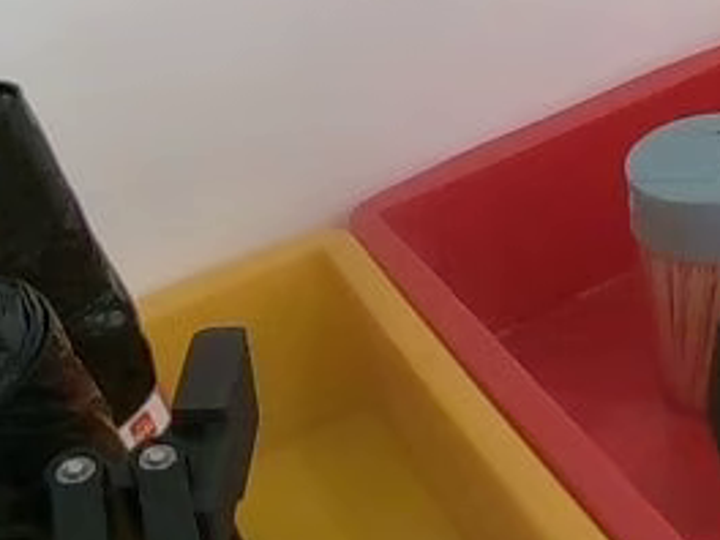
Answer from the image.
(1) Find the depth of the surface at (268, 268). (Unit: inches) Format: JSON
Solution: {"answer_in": 13.5}
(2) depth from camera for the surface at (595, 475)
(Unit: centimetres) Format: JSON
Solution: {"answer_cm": 23.2}
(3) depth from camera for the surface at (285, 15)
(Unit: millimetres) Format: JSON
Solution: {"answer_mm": 326}
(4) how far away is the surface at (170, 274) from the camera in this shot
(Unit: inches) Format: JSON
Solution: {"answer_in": 13.6}
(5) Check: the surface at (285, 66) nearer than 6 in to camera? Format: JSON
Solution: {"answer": false}
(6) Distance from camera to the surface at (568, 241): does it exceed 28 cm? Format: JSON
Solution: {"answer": true}
